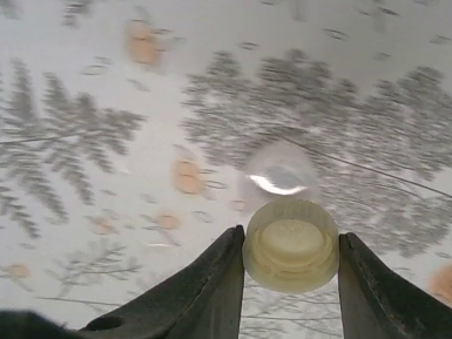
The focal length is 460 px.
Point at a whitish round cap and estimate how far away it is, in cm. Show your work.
Position in the image: (291, 257)
Edge pixels: (291, 198), (291, 292)
Apparent span = 292 − 198 = 94 px
Real span ≈ 2.9 cm
Depth = focal length × real span ÷ apparent span = 460 × 2.9 ÷ 94 = 14.2 cm
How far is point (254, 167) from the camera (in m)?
0.199
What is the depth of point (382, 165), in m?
0.197
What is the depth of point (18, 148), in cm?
20.0
